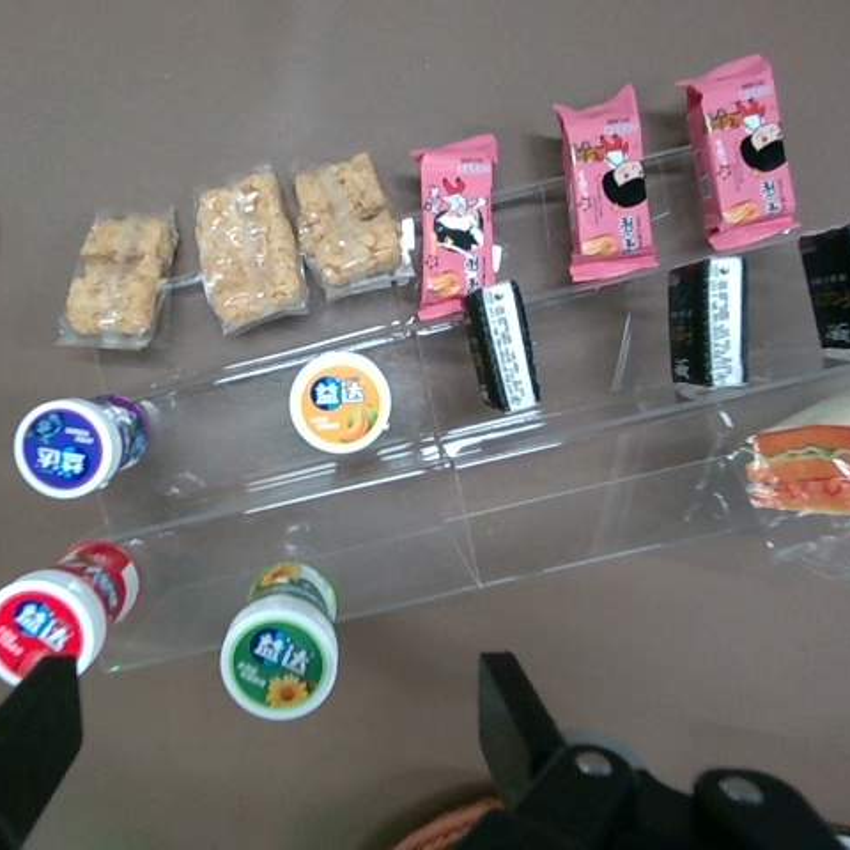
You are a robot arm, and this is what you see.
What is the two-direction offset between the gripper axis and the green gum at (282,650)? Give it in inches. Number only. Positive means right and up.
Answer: -0.5, -2.8
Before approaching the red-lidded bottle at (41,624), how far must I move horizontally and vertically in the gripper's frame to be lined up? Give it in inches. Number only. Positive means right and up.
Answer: -4.9, -2.3
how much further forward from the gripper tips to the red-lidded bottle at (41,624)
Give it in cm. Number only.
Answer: 15.5
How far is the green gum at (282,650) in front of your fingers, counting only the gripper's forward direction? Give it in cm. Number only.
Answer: 15.2
